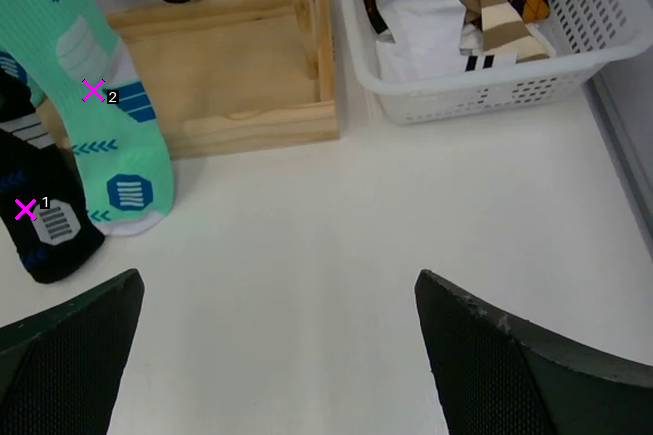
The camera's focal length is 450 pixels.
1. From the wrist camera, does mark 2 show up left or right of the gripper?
Left
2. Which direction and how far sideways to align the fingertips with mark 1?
Left: 281mm
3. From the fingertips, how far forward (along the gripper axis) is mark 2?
264mm
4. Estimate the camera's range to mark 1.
483mm
